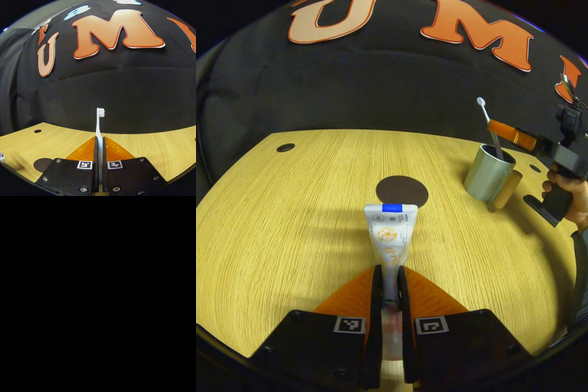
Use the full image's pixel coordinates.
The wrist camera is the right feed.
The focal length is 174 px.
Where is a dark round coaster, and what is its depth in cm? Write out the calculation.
Pixel: (402, 191)
Endpoints: (376, 187), (428, 193)
Apparent size = sqrt((428 - 376)**2 + (193 - 187)**2) = 52 px
Actual size ~ 10.2 cm
Depth = focal length * actual size / apparent size = 174 * 10.2 / 52 = 34.1 cm
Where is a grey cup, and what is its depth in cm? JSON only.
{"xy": [488, 172], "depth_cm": 29.4}
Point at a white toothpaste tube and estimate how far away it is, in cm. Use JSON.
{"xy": [390, 230], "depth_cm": 14.7}
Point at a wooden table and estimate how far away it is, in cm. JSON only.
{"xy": [269, 233], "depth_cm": 22.2}
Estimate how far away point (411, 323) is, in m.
0.065
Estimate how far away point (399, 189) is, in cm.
33.8
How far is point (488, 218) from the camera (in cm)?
29.5
